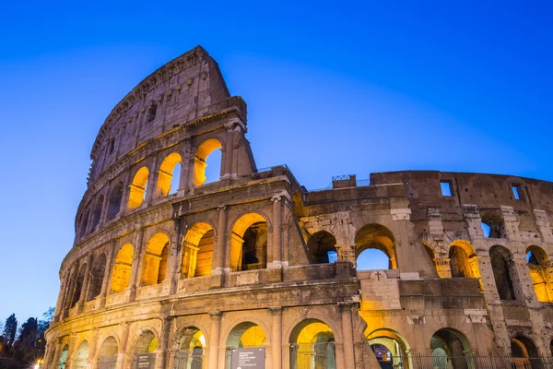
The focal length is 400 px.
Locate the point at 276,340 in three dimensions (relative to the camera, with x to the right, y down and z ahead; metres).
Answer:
(-0.01, 4.59, 11.85)

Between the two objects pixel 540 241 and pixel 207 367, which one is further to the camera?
pixel 540 241

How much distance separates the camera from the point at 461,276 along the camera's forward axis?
18.0m

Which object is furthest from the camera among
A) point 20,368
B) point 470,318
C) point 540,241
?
point 20,368

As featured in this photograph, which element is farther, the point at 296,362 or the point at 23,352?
the point at 23,352

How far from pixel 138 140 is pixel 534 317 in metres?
19.0

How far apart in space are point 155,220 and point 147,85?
882cm

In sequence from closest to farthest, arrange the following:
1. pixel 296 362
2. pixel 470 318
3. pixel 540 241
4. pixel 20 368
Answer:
pixel 296 362 → pixel 470 318 → pixel 540 241 → pixel 20 368

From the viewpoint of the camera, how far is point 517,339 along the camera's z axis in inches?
634

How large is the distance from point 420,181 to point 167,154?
37.3 feet

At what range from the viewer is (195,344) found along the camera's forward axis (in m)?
16.0

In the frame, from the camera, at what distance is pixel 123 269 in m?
17.0

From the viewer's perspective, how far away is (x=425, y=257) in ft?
49.3

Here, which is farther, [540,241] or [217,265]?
[540,241]

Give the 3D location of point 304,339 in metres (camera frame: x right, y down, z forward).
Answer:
(1.08, 5.96, 15.48)

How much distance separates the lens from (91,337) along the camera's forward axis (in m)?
16.0

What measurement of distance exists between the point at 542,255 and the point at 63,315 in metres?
22.2

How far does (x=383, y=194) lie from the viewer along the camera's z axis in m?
16.4

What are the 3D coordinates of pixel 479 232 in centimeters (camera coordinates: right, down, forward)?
(869, 203, 1727)

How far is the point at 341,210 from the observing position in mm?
16359

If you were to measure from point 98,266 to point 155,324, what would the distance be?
20.3ft

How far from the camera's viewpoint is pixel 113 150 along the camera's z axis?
22234mm

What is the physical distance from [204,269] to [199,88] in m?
8.21
